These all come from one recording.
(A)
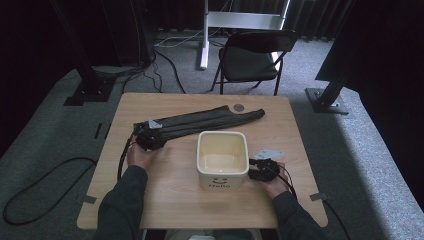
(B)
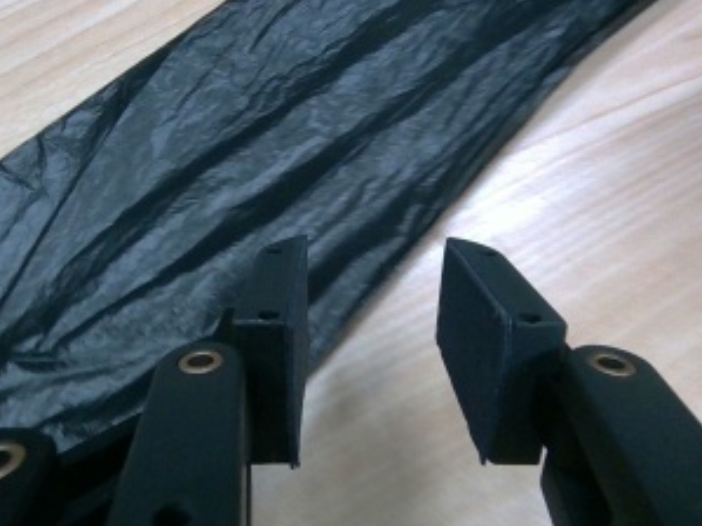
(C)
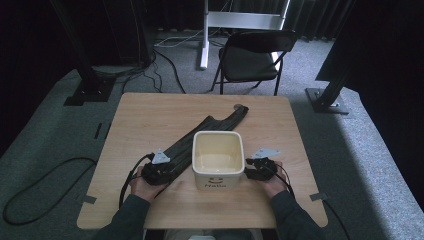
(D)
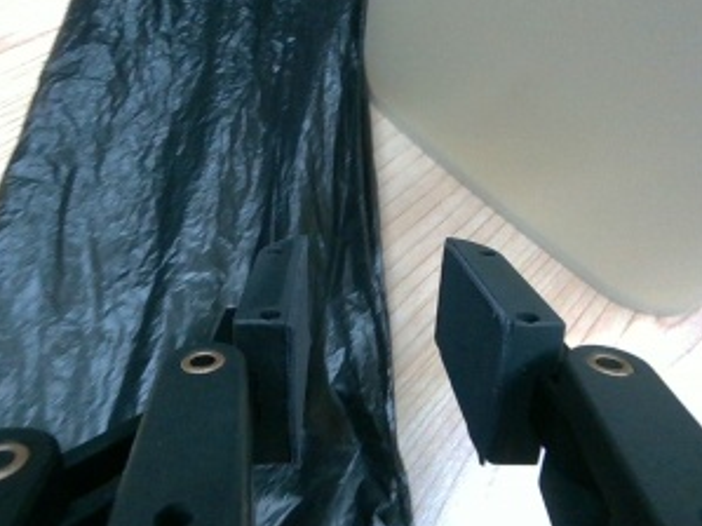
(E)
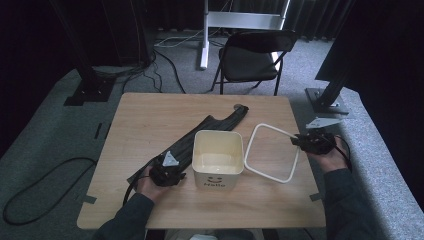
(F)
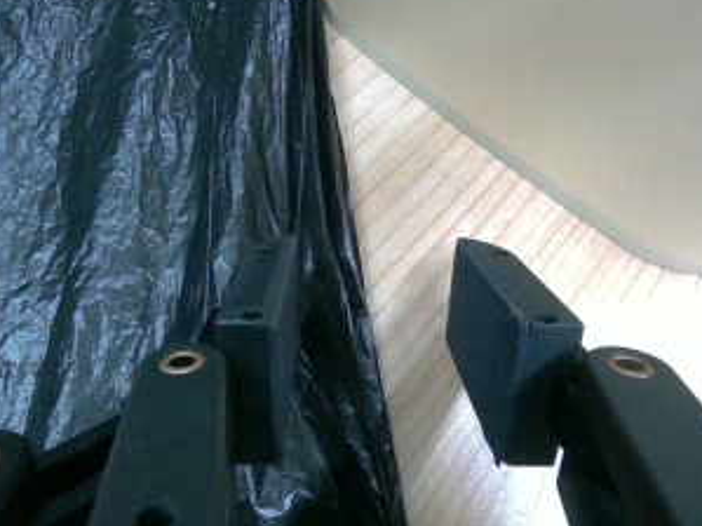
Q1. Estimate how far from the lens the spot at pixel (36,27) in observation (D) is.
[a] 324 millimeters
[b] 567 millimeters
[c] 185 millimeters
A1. [c]

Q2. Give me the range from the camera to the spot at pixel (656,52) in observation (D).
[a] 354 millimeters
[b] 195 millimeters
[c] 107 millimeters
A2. [c]

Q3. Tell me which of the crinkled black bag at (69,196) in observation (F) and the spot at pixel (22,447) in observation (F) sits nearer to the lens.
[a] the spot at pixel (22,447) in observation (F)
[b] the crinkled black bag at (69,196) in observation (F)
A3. [a]

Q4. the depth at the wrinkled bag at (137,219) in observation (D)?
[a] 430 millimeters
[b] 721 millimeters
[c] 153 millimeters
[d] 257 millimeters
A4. [c]

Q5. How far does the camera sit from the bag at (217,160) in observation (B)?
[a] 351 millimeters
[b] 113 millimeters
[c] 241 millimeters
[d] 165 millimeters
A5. [d]

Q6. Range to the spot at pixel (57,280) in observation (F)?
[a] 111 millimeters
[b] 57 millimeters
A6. [a]

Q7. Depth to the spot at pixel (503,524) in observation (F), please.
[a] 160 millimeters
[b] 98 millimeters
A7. [b]

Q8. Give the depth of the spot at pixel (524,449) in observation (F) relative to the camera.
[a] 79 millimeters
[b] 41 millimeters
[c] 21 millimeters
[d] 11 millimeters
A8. [a]

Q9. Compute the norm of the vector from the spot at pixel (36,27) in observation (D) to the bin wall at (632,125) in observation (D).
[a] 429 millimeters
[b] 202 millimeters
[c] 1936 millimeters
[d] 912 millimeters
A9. [b]

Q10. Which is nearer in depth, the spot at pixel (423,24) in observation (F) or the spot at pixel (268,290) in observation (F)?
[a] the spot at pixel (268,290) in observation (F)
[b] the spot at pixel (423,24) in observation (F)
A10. [a]

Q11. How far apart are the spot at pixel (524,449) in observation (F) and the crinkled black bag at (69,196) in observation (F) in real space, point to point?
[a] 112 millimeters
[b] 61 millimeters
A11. [a]

